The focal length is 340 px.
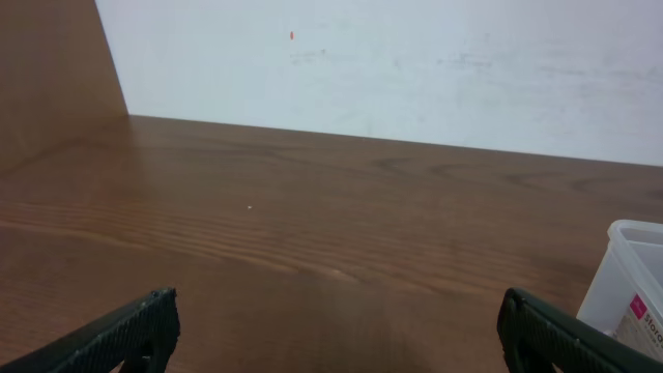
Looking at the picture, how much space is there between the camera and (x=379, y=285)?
12.51 inches

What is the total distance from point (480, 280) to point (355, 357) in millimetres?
151

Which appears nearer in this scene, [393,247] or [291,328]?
[291,328]

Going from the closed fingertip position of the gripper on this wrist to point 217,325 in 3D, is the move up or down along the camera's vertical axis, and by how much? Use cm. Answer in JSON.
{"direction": "down", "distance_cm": 8.0}

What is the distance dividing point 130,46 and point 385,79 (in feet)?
1.533

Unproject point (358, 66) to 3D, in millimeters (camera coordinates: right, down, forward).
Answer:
(42, -197, 551)

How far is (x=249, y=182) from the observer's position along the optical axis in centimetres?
46.8

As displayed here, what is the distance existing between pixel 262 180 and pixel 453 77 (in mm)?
339

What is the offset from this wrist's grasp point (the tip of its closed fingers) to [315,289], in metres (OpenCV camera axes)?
(-0.016, 0.061, 0.215)

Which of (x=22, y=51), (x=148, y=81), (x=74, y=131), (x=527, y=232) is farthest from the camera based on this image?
(x=148, y=81)

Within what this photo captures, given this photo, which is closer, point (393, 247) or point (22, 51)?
point (393, 247)

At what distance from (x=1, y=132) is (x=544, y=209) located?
74.4 cm

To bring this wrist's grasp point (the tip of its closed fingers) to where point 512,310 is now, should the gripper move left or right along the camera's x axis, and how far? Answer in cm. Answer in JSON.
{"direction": "right", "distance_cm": 4.8}

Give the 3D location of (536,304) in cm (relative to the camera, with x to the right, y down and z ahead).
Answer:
(4.8, 2.8, 8.0)

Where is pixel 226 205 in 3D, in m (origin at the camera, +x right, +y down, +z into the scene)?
(-0.134, 0.023, 0.419)

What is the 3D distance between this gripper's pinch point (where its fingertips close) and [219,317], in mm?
221

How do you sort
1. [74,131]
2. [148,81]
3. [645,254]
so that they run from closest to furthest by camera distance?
1. [645,254]
2. [74,131]
3. [148,81]

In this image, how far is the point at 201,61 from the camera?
1.959ft

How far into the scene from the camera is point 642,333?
20.1 centimetres

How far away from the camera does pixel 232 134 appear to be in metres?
0.612

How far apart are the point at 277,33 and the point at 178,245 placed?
1.232ft

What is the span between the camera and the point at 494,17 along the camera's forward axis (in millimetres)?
481

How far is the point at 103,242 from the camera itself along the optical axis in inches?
13.94

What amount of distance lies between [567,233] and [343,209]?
26.6cm

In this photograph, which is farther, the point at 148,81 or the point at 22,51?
the point at 148,81

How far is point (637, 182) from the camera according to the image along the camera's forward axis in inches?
19.70

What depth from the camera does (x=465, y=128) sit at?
570 mm
